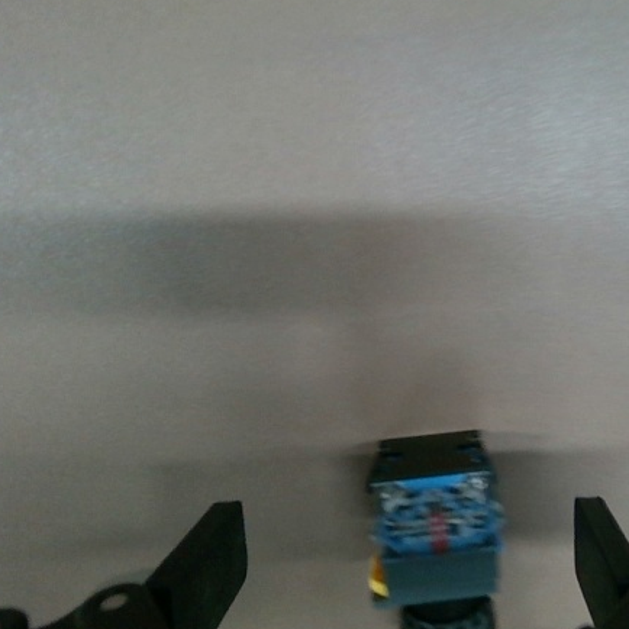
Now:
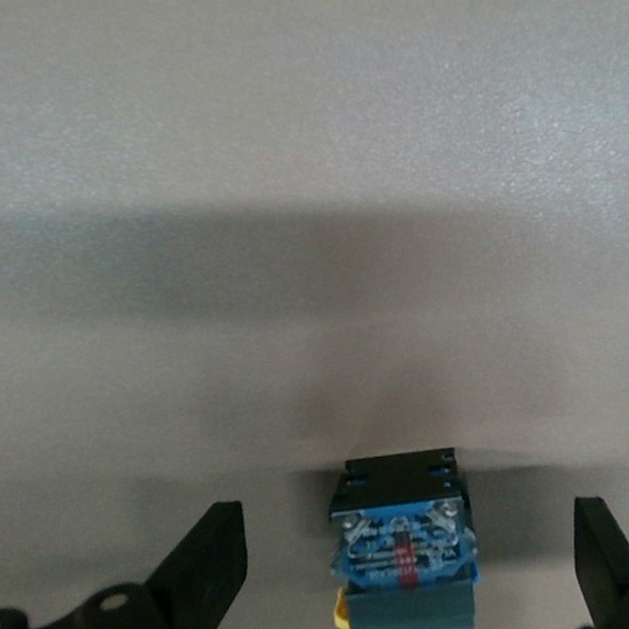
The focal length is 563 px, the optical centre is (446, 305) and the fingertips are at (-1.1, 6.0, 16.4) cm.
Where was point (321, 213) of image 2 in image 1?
[361, 213]
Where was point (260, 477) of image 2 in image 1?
[294, 456]
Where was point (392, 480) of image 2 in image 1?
[424, 456]
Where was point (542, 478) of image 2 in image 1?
[561, 458]
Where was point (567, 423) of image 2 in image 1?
[584, 409]
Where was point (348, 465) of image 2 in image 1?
[382, 444]
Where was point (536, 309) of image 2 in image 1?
[557, 304]
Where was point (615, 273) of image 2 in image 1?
out of view
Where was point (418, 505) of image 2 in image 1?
[450, 478]
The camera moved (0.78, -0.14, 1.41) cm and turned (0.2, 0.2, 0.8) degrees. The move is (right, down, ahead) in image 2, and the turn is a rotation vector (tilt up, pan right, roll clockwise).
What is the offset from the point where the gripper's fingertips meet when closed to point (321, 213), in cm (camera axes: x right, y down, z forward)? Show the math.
Same point in image 1: (361, 213)
Lens distortion: small
With the camera's turn undone = (361, 213) rotated by (-0.2, -0.2, -0.8) degrees = (358, 216)
Disparity in x = 358 - 321 = 37 px
Pixels from centre = 358 - 446 = -88 px
Depth = (focal length × move right - pixels from centre × move ahead) / disparity = (563 × 0.78 - (-88) × 1.41) / 37 = (439.14 - (-124.08)) / 37 = 563.22 / 37 = 15.2 cm
Right of the camera = (x - centre x) × depth / focal length = (321 - 446) × 15.2 / 563 = -3.4 cm
Down from the camera = (y - centre y) × depth / focal length = (213 - 305) × 15.2 / 563 = -2.5 cm
Offset = (right, down, depth) - fingertips = (-3.4, -2.5, 15.2) - (-1.1, 6.0, 16.4) = (-2.3, -8.5, -1.2) cm
If I closed now, would that point be between the fingertips? no
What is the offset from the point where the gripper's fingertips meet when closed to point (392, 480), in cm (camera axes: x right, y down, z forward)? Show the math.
Same point in image 1: (424, 456)
Lens distortion: small
With the camera's turn undone = (424, 456) rotated by (-0.2, -0.2, -0.8) degrees = (424, 458)
Disparity in x = 424 - 392 = 32 px
Pixels from centre = 424 - 446 = -22 px
Depth = (focal length × move right - pixels from centre × move ahead) / disparity = (563 × 0.78 - (-22) × 1.41) / 32 = (439.14 - (-31.02)) / 32 = 470.16 / 32 = 14.7 cm
Right of the camera = (x - centre x) × depth / focal length = (392 - 446) × 14.7 / 563 = -1.4 cm
Down from the camera = (y - centre y) × depth / focal length = (480 - 305) × 14.7 / 563 = 4.6 cm
Offset = (right, down, depth) - fingertips = (-1.4, 4.6, 14.7) - (-1.1, 6.0, 16.4) = (-0.3, -1.4, -1.7) cm
If I closed now, would that point be between the fingertips? maybe
